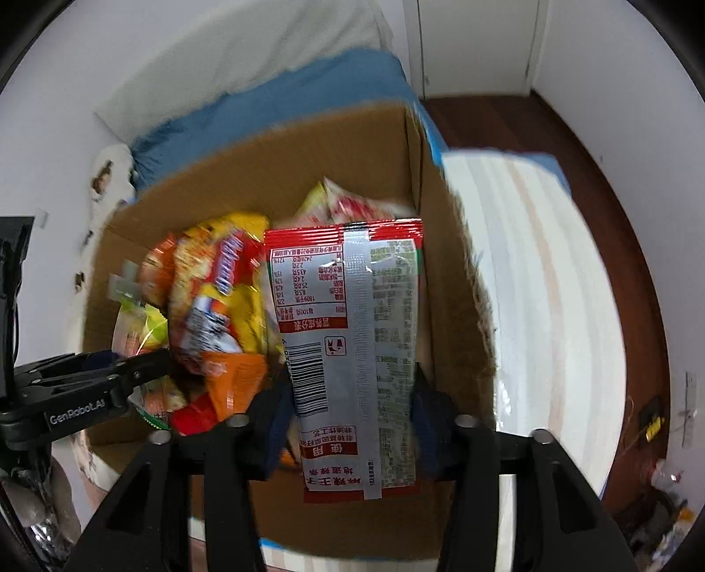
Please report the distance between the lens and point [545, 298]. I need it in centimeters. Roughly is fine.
approx. 18 cm
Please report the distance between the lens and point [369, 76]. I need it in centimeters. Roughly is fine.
approx. 78 cm
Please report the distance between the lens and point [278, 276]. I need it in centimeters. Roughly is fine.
approx. 9 cm
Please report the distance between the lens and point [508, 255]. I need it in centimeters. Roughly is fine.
approx. 20 cm
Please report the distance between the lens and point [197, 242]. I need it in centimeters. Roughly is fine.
approx. 24 cm
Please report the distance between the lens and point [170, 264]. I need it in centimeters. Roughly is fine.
approx. 24 cm
